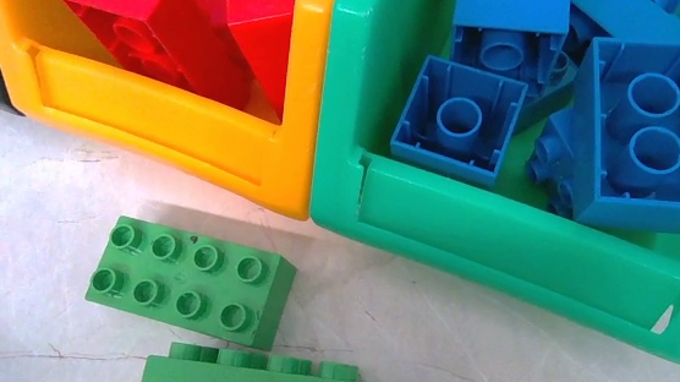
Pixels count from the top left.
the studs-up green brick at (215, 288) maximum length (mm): 66
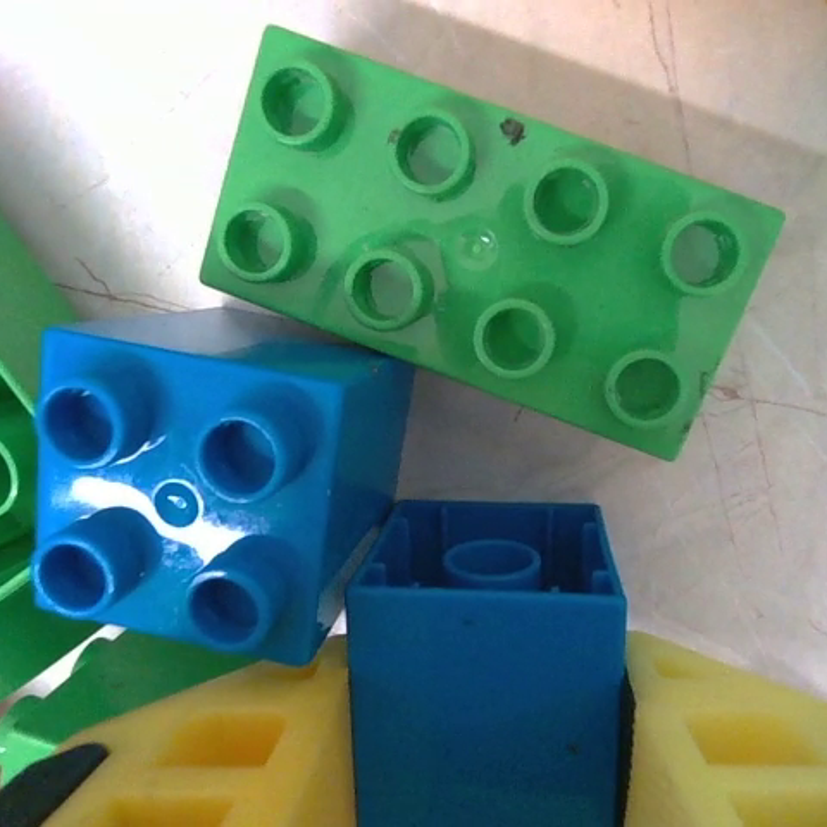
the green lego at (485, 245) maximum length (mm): 61
